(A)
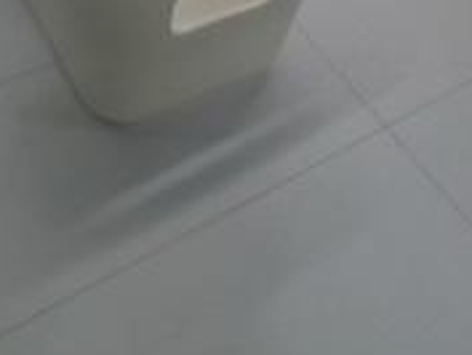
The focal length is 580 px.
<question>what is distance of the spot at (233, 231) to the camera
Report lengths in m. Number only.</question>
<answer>0.212</answer>
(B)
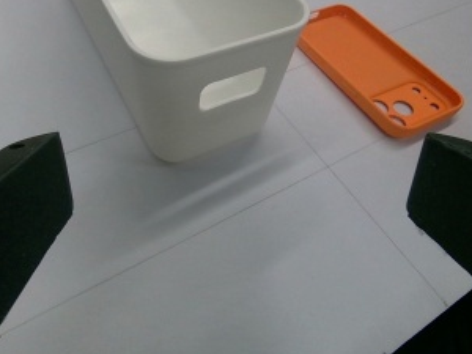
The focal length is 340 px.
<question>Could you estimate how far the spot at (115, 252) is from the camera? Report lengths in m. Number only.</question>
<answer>0.194</answer>
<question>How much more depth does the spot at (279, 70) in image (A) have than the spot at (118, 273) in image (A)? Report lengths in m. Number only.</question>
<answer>0.052</answer>
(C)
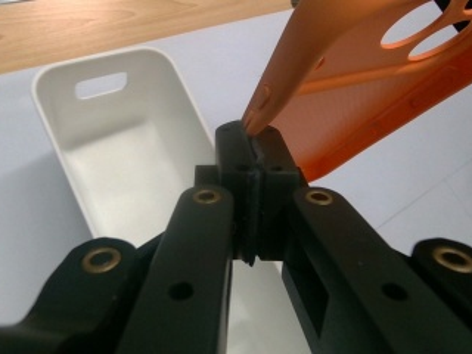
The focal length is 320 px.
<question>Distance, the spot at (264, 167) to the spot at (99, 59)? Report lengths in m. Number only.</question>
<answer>0.178</answer>
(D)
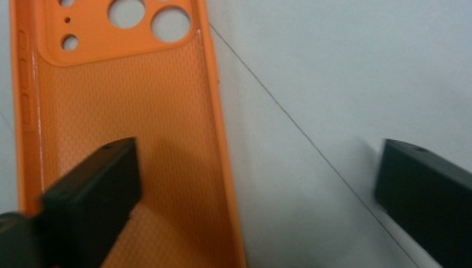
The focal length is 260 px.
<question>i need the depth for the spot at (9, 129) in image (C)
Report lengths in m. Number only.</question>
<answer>0.267</answer>
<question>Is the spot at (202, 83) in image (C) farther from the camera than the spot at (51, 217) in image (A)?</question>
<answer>Yes.</answer>
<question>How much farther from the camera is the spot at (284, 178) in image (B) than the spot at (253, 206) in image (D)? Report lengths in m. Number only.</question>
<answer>0.136</answer>
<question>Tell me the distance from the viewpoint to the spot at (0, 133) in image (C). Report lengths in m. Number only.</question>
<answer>0.263</answer>
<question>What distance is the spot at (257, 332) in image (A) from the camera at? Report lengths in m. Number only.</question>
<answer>0.196</answer>
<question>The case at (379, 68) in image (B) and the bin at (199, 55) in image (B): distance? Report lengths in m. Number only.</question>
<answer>0.212</answer>
